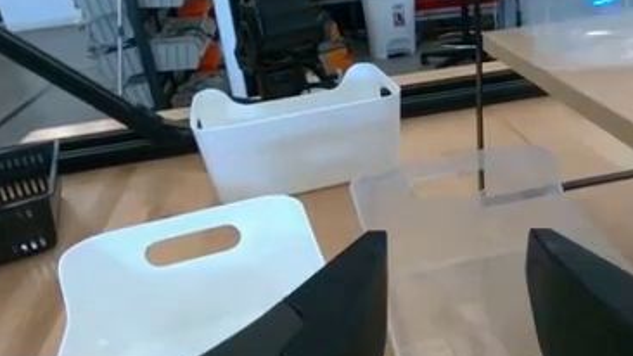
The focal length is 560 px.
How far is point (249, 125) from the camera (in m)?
0.473
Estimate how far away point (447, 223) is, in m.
0.450
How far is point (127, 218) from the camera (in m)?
0.505
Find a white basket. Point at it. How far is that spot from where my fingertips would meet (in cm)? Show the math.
Where the fingertips would meet: pixel (454, 248), depth: about 10.9 cm
White basket: pixel (298, 144), depth: about 49.4 cm
Forward = object depth - fingertip depth = 49.4 - 10.9 = 38.5 cm
Right of the fingertips: about -10.1 cm
Down from the fingertips: about -2.7 cm
Total distance = sqrt(forward^2 + right^2 + down^2) = sqrt(38.5^2 + (-10.1)^2 + (-2.7)^2) = 39.9 cm
